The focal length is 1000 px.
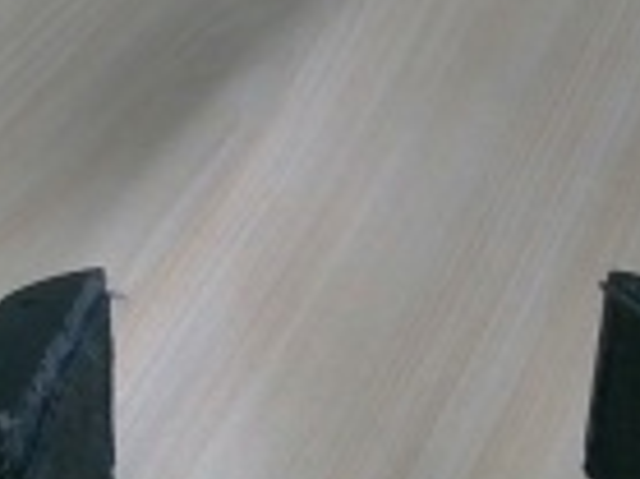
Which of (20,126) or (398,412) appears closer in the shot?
(398,412)

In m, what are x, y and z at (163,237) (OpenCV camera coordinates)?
(-0.038, 0.000, 0.243)

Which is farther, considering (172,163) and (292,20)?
(292,20)

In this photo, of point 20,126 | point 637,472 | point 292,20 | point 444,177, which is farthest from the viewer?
point 292,20

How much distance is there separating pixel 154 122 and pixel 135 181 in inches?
0.88

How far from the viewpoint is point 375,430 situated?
0.205 m

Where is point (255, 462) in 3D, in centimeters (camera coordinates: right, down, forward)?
(-1.3, 4.6, 20.2)

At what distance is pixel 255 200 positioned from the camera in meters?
0.249

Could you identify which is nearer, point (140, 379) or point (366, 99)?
point (140, 379)

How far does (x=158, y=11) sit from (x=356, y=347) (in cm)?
13.6

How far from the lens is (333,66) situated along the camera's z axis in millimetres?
280

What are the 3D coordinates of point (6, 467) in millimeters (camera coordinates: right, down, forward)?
(-23, 17, 71)

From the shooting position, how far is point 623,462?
0.104 metres

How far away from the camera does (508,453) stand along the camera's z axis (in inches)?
7.90

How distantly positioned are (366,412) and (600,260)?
6.7cm

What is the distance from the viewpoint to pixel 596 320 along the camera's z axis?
0.221 m

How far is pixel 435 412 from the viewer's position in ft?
0.681

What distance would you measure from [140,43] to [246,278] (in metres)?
0.096

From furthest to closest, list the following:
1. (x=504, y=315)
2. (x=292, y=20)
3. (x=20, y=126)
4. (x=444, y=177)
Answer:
(x=292, y=20) → (x=20, y=126) → (x=444, y=177) → (x=504, y=315)

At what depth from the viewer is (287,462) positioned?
20.1cm

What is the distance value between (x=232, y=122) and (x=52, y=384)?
7.50 inches

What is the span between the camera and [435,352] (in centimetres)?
21.7
